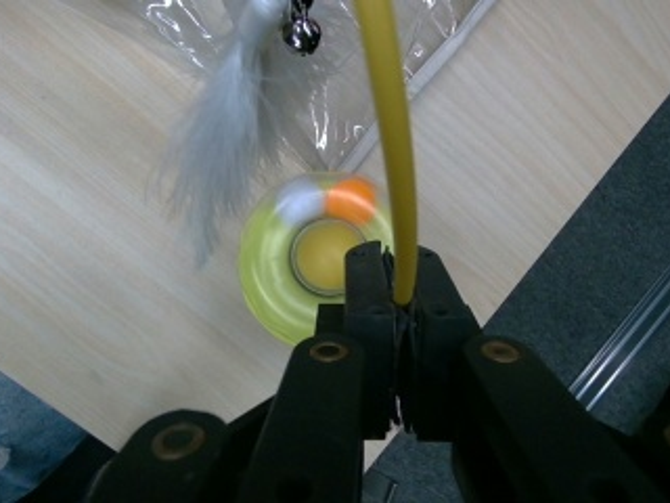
### how far the point at x=191, y=210 from the grey feather at pixel x=222, y=116
Roughly 0.067 meters in a straight line.

### How far into the scene is the point at x=622, y=275, counting from the camera?
Close to 1.063 meters.

### Measure the straight-line distance from the point at x=560, y=208 to the point at x=622, y=275.
Close to 0.887 meters.

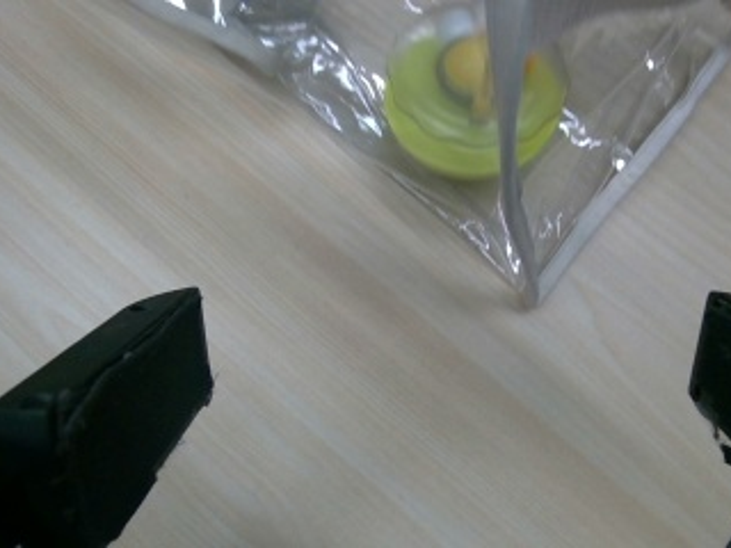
### how far the point at x=535, y=489 from the toy at pixel x=474, y=97
Roughly 0.197 meters in a straight line.

### How far into the scene is the toy at pixel x=474, y=97, counting from the camera?
Close to 0.227 meters.

### Measure the straight-line distance from the point at x=439, y=446 to the point at x=320, y=181.
Close to 0.154 meters.

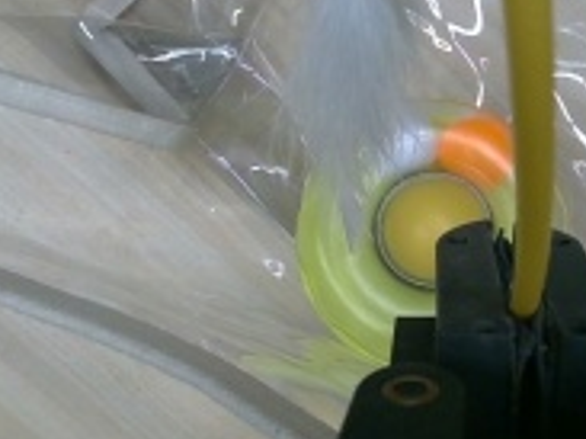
### how far the point at x=78, y=360 from the point at x=561, y=437
Roughly 0.253 meters in a straight line.

### How far into the scene is the point at x=571, y=17, counting from the camera?
Close to 0.272 meters.

### Measure the straight-line distance from the point at x=568, y=100 to the point at x=81, y=120.
Close to 0.183 meters.

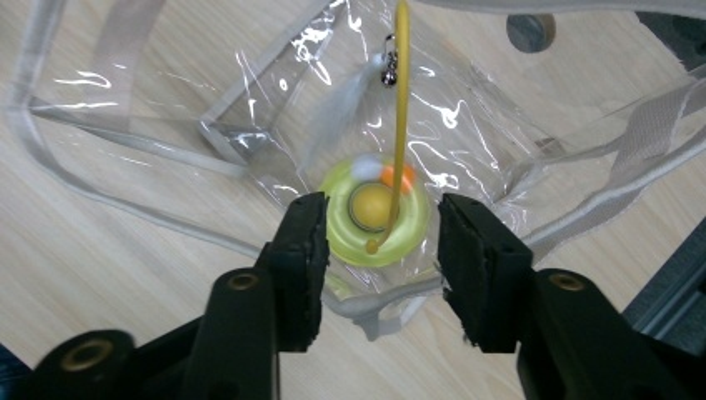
### how far the point at x=332, y=367 from the point at x=303, y=77
Roughly 0.254 meters in a straight line.

### How far into the scene is the point at x=295, y=44, counting from the camera?
Close to 0.313 meters.

### Measure the straight-line distance from the point at x=295, y=44 to the point at x=233, y=67.
Close to 0.057 meters.

